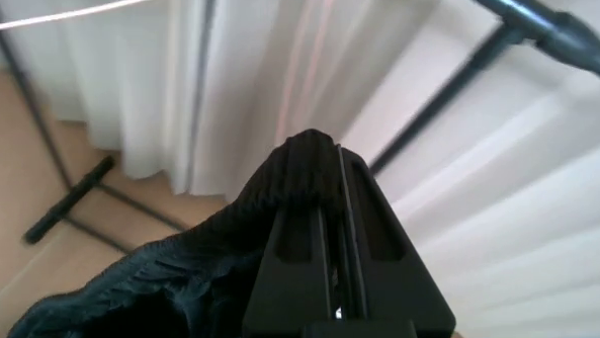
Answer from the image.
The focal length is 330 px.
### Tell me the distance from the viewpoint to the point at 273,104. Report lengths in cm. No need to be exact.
85

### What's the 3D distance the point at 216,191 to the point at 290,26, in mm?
823

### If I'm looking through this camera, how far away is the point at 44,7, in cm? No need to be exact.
77

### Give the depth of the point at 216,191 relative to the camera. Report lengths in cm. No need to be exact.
132

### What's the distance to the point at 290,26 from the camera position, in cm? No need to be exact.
67

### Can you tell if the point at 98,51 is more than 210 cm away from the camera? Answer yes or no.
No

